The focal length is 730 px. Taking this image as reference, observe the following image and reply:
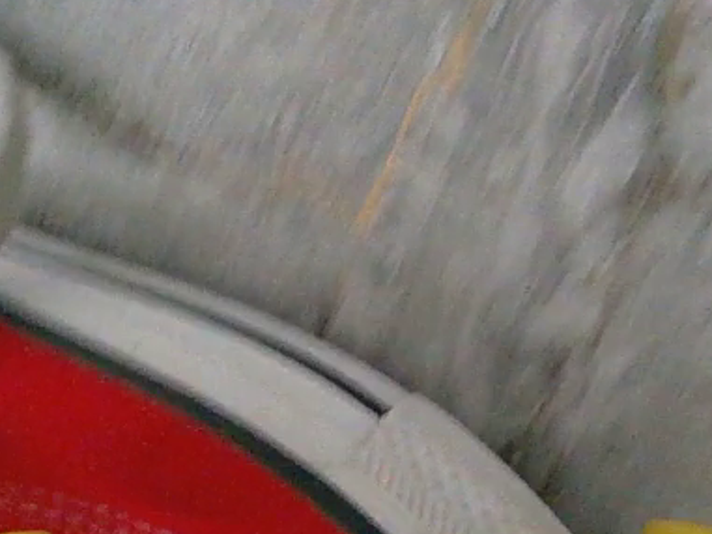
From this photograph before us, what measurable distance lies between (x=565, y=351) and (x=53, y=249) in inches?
3.63

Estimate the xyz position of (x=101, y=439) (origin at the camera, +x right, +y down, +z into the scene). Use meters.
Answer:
(-0.041, 0.028, 0.115)

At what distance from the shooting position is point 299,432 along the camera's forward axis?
98 mm

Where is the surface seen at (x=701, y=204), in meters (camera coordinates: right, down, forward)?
(0.046, -0.008, 0.098)

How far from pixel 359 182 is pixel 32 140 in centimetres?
6.7

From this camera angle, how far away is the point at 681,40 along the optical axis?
3.75 inches

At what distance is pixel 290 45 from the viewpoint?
115 mm

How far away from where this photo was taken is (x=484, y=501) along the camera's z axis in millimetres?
92

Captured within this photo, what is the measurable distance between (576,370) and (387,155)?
0.141 feet

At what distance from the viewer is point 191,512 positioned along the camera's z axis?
111 millimetres

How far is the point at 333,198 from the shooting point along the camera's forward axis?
0.384 ft

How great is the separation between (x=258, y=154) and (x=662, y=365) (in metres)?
0.07

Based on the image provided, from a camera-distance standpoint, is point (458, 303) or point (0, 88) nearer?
point (458, 303)

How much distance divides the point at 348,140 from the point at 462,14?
2.5 centimetres

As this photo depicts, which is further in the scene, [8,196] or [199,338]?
[8,196]

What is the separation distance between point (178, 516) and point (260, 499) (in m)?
0.01

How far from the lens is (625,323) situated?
0.10 metres

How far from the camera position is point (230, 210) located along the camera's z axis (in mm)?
124

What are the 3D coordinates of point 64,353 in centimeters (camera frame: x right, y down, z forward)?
(-4.7, 1.4, 11.6)

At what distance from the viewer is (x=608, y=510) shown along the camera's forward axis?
0.11m

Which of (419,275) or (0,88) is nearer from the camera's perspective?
(419,275)
